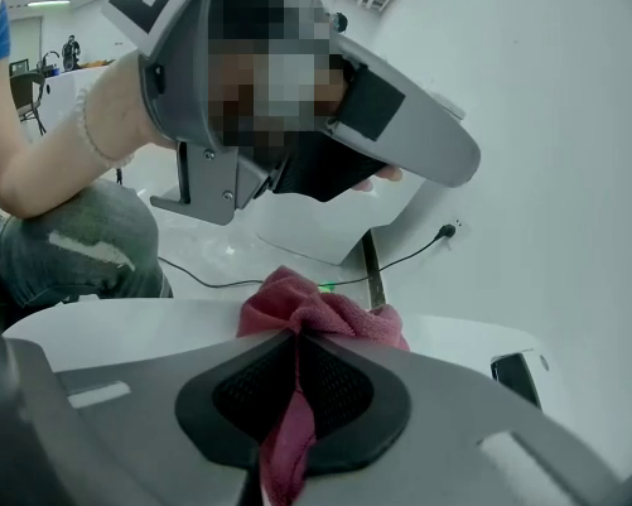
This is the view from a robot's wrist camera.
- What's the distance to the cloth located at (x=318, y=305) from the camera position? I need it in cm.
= 10.0
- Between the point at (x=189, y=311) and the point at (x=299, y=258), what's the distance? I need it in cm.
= 70.6
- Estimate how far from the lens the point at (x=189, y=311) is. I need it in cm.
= 12.1
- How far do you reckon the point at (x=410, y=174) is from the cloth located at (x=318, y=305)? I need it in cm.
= 55.5
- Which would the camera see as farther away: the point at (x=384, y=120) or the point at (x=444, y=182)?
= point at (x=444, y=182)
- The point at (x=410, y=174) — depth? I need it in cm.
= 50.6
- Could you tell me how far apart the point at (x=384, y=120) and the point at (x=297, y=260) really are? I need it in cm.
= 75.9
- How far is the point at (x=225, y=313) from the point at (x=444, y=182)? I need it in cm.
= 16.6
